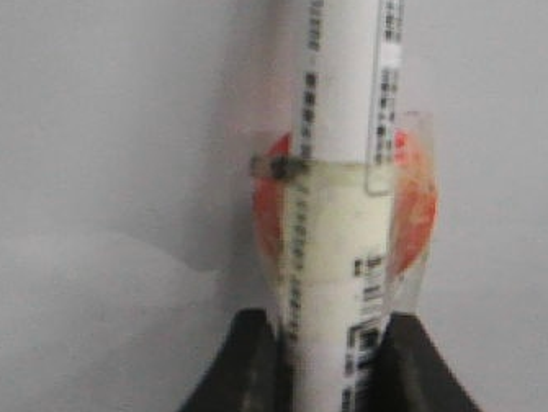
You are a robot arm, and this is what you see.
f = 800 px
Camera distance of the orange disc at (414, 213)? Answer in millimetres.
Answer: 125
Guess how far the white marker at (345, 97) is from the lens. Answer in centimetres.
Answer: 10.0
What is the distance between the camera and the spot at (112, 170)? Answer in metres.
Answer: 0.130
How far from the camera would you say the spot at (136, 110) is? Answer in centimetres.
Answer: 12.7
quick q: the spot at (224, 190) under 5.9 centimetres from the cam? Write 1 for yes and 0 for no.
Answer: 0
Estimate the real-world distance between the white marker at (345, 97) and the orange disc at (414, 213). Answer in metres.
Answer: 0.031
